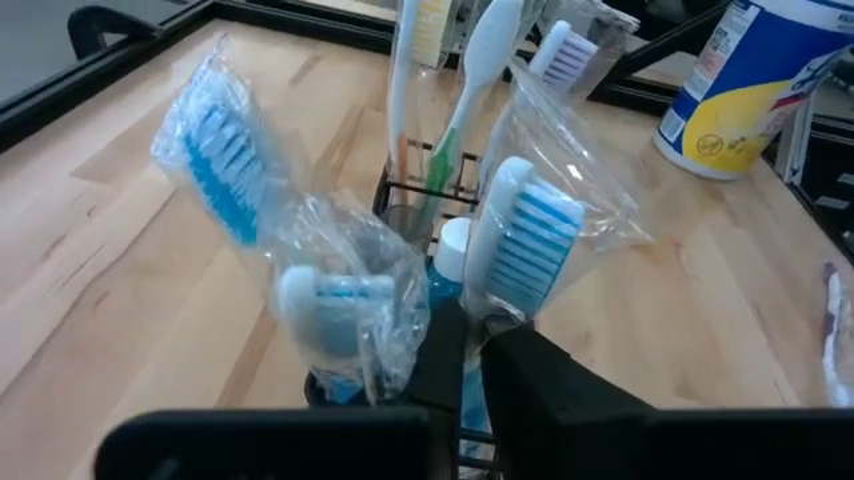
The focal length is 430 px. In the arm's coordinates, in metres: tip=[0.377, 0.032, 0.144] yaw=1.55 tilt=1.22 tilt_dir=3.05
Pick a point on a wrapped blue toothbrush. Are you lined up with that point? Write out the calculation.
Wrapped blue toothbrush: pixel (527, 234)
Where the gripper would land, going straight down: (470, 319)
Error right in the image ≈ 0.006 m
Error up in the image ≈ 0.001 m
Image right, in the arm's axes = (cos(yaw), sin(yaw)) = (cos(1.55), sin(1.55)) = (0.021, 1.000)
Image up, in the arm's axes = (-sin(yaw), cos(yaw)) = (-1.000, 0.021)
Move = error right × image right + error up × image up = 0.006 × (0.021, 1.000) + 0.001 × (-1.000, 0.021) = (-0.001, 0.006) m
New position = tip + move = (0.377, 0.032) + (-0.001, 0.006) = (0.376, 0.038) m
Length of the move = √((-0.001)² + 0.006²) = 0.006 m
Lined up (within 0.02 m)? 0.006 < 0.02, so yes
